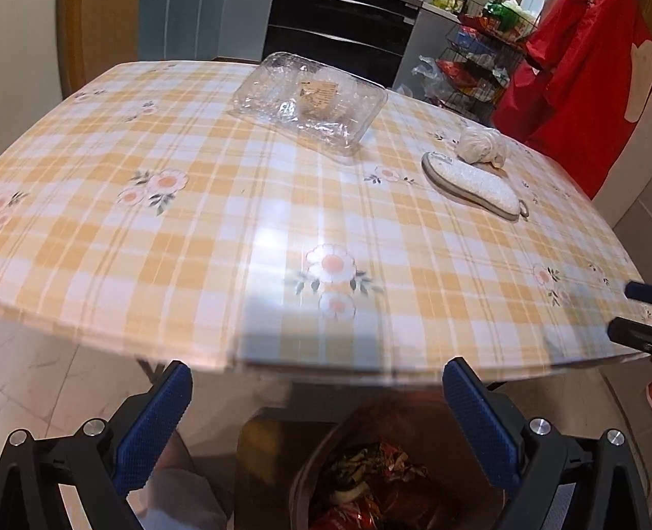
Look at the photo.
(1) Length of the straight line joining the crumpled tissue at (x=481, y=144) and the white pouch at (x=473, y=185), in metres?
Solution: Roughly 0.112 metres.
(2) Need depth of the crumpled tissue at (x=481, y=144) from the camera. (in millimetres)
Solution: Roughly 414 millimetres.
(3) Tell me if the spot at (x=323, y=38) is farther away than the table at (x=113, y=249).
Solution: Yep.
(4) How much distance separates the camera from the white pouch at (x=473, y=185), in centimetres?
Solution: Roughly 35.9 centimetres.
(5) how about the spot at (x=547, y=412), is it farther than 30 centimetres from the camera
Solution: Yep.
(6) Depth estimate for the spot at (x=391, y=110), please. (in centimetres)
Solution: Roughly 50.4 centimetres.
